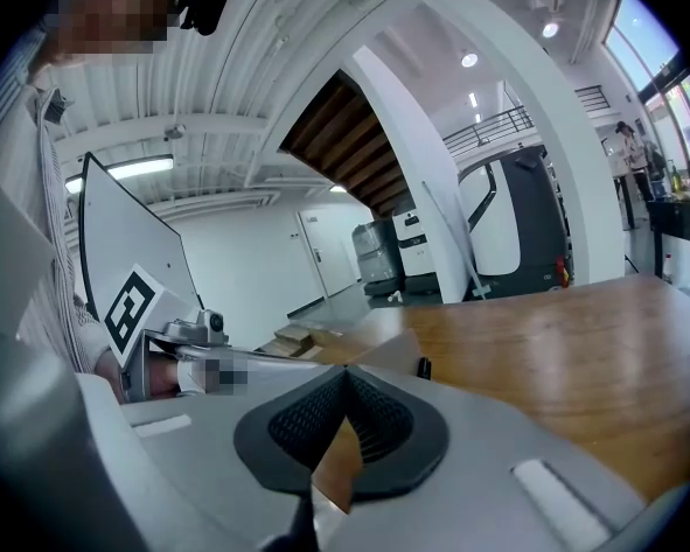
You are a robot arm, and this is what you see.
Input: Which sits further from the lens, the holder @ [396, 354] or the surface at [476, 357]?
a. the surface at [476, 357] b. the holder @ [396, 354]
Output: a
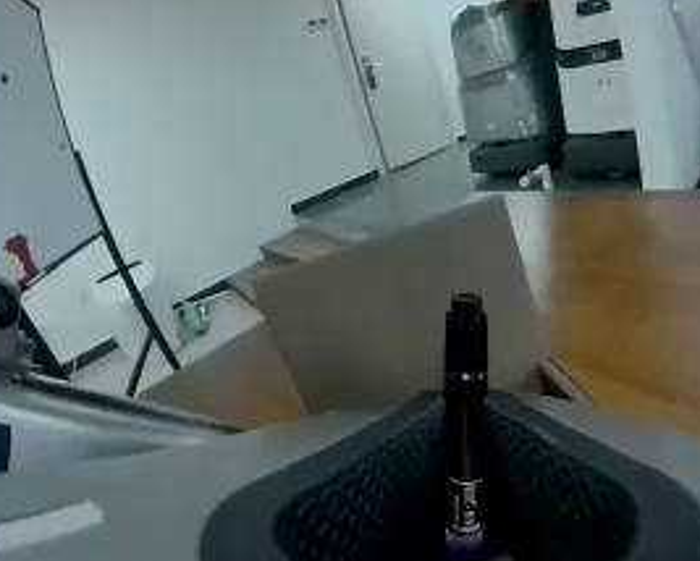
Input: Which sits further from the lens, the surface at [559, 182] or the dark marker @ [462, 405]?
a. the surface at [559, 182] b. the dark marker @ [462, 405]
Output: a
